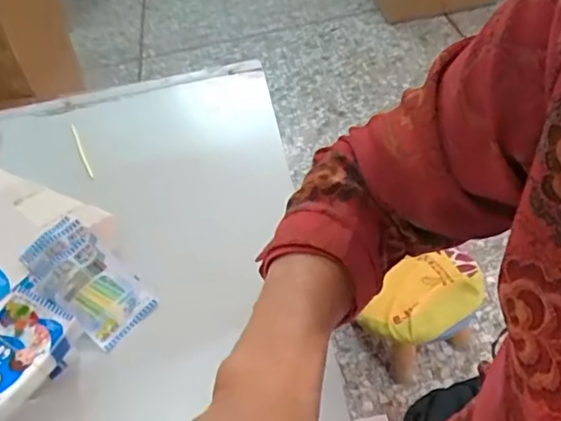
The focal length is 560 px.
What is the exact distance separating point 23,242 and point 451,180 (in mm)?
447

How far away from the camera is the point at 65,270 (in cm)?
53.0

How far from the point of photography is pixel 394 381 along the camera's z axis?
1167 mm

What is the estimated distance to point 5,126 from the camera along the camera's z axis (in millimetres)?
798

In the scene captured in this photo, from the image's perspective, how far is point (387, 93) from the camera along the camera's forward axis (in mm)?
2143

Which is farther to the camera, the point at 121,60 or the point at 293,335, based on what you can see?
the point at 121,60

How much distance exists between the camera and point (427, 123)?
1.038ft

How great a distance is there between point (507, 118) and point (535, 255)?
0.067m

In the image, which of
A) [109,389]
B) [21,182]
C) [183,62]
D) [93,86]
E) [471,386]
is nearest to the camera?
[109,389]

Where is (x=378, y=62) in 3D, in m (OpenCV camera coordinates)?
(0.418, -0.634, 2.388)

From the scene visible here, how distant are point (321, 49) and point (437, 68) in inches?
95.29

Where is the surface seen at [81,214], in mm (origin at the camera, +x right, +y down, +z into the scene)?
(-213, 4, 600)

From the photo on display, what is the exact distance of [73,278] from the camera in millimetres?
530

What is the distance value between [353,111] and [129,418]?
1.727m

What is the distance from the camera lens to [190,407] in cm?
48.1

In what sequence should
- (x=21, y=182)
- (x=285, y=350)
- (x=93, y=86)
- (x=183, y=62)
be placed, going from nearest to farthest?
(x=285, y=350) → (x=21, y=182) → (x=93, y=86) → (x=183, y=62)

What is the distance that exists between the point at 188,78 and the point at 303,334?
2.039ft

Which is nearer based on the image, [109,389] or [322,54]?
[109,389]

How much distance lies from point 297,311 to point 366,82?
2.072 meters

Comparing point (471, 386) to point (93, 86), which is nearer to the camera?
point (471, 386)

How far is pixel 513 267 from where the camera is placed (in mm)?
276

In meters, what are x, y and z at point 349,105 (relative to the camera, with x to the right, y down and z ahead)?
(0.258, -0.392, 2.086)

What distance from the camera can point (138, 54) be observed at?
270.0 centimetres
